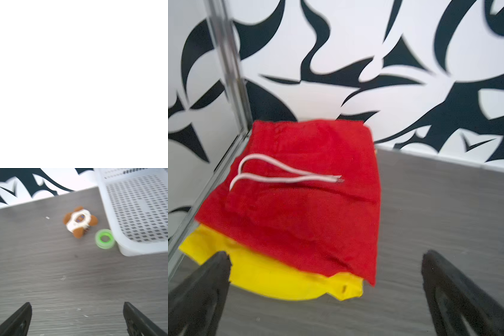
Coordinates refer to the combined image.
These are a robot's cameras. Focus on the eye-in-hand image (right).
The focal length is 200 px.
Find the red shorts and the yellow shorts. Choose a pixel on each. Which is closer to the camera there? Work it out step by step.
Red shorts: at (303, 201), depth ~ 34.1 cm
Yellow shorts: at (278, 275), depth ~ 29.3 cm
Compare the depths: 29.3 < 34.1
Closer to the camera: yellow shorts
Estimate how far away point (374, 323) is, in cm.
29.0
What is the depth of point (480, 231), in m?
0.40
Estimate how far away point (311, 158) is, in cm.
40.5
